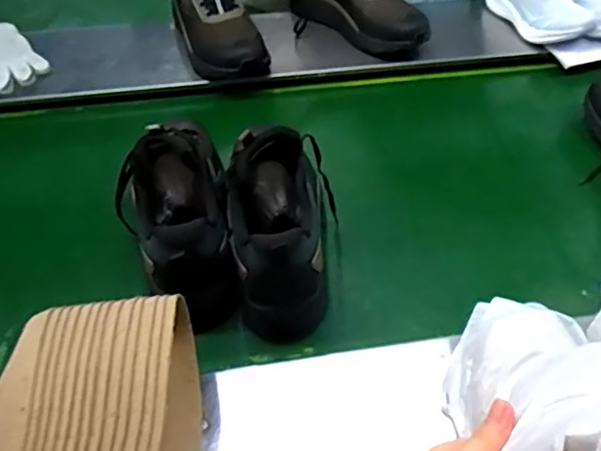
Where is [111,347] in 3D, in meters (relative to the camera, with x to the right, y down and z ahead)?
(-0.147, 0.097, 0.454)

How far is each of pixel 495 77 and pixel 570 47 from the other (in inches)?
5.65

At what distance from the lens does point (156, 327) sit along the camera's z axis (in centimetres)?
46.8

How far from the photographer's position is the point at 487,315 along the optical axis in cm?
55.0

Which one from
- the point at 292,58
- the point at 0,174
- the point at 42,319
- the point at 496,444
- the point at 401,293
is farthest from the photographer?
the point at 292,58

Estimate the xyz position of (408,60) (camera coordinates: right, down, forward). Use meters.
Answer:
(0.195, -0.293, 1.003)

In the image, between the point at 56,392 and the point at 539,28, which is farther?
the point at 539,28

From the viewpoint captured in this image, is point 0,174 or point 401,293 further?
point 0,174

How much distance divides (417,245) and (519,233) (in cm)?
13.8

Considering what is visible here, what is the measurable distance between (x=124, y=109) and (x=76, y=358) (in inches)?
23.94

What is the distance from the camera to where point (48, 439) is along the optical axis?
1.338ft

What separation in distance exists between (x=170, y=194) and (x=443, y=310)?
344mm

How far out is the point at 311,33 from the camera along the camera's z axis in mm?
1066

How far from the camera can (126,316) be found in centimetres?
47.7

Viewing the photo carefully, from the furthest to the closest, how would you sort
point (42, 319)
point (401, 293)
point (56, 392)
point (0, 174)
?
point (0, 174)
point (401, 293)
point (42, 319)
point (56, 392)

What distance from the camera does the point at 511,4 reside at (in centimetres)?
101.9

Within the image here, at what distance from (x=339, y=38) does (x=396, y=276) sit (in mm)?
563

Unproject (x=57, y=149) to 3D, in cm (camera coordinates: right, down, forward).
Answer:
(-38.8, -12.2, 94.5)

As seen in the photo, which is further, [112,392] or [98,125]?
[98,125]

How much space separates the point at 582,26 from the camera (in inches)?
36.40

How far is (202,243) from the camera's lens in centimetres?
58.0

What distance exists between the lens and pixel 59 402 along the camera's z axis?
0.425 meters

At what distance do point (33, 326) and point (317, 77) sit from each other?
661mm
